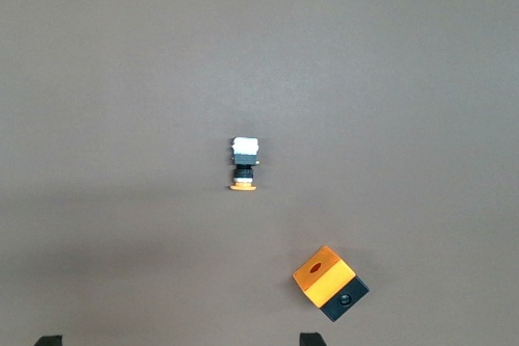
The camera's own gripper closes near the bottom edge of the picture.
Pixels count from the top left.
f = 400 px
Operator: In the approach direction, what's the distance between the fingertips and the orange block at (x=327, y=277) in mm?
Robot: Still 388 millimetres.
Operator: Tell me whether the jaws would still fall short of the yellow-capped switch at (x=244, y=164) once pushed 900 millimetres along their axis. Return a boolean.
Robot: False
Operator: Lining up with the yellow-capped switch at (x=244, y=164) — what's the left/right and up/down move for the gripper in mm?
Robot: Jog 68 millimetres right and 54 millimetres up.
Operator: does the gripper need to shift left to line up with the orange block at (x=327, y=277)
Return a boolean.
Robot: False
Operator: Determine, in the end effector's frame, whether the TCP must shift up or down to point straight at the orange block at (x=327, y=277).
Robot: Shift down.
